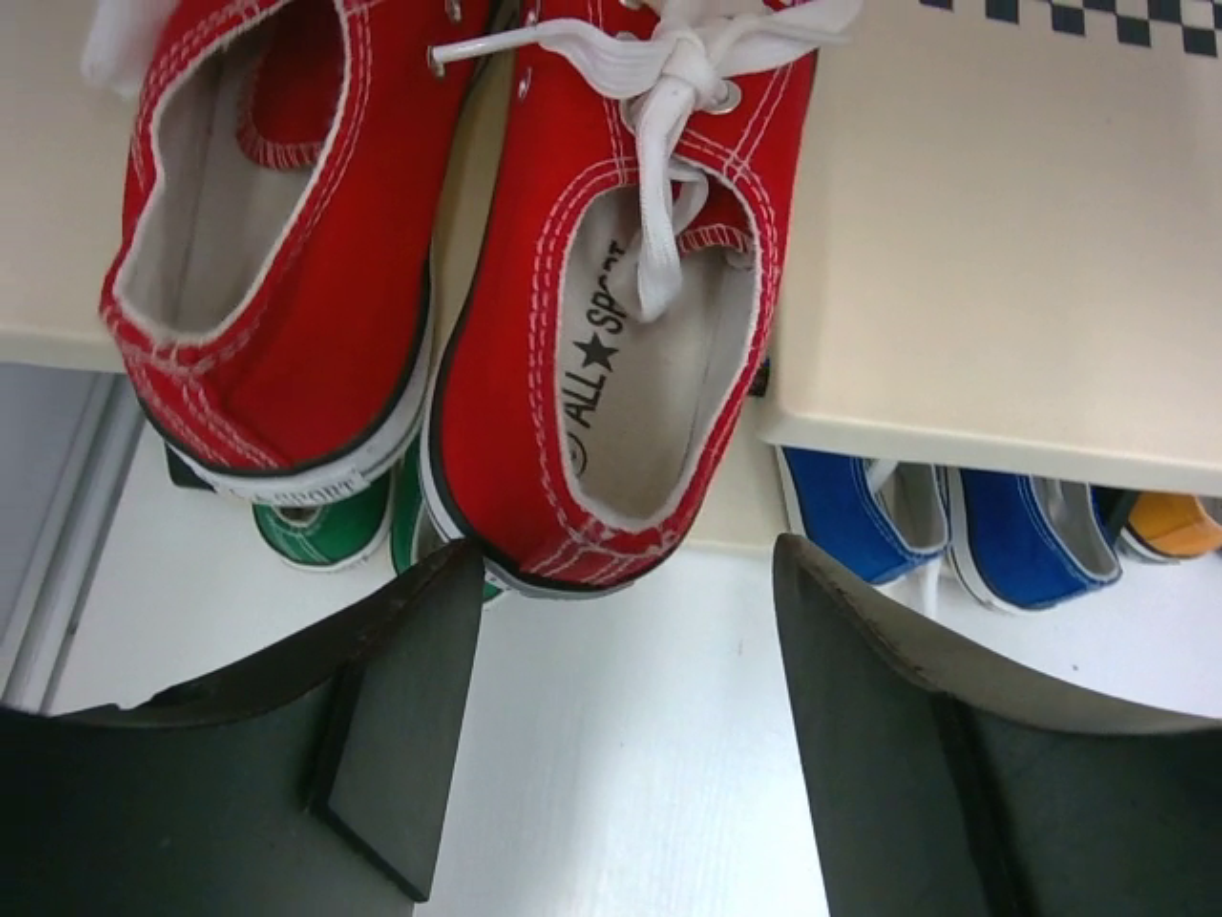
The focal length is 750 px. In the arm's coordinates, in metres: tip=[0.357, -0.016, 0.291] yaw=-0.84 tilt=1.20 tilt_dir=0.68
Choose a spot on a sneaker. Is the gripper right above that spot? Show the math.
Sneaker: at (1028, 543)
Going straight down, the gripper lands at: (625, 555)
Error right in the image ≈ 0.210 m
Error up in the image ≈ 0.044 m
Image right, in the arm's axes = (cos(yaw), sin(yaw)) = (cos(-0.84), sin(-0.84)) = (0.667, -0.745)
Image up, in the arm's axes = (-sin(yaw), cos(yaw)) = (0.745, 0.667)
Move = error right × image right + error up × image up = 0.210 × (0.667, -0.745) + 0.044 × (0.745, 0.667) = (0.173, -0.127) m
Goal = tip + move = (0.357, -0.016) + (0.173, -0.127) = (0.530, -0.143) m
Length of the move = √(0.173² + (-0.127)²) = 0.215 m
Lined up (within 0.02 m)? 0.215 ≥ 0.02, so no
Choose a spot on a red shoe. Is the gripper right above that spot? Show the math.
Red shoe: at (264, 295)
Going straight down, the gripper lands at: (625, 555)
Error right in the image ≈ -0.065 m
Error up in the image ≈ 0.037 m
Image right, in the arm's axes = (cos(yaw), sin(yaw)) = (cos(-0.84), sin(-0.84)) = (0.667, -0.745)
Image up, in the arm's axes = (-sin(yaw), cos(yaw)) = (0.745, 0.667)
Move = error right × image right + error up × image up = -0.065 × (0.667, -0.745) + 0.037 × (0.745, 0.667) = (-0.016, 0.073) m
Goal = tip + move = (0.357, -0.016) + (-0.016, 0.073) = (0.341, 0.057) m
Length of the move = √((-0.016)² + 0.073²) = 0.075 m
Lined up (within 0.02 m)? 0.075 ≥ 0.02, so no
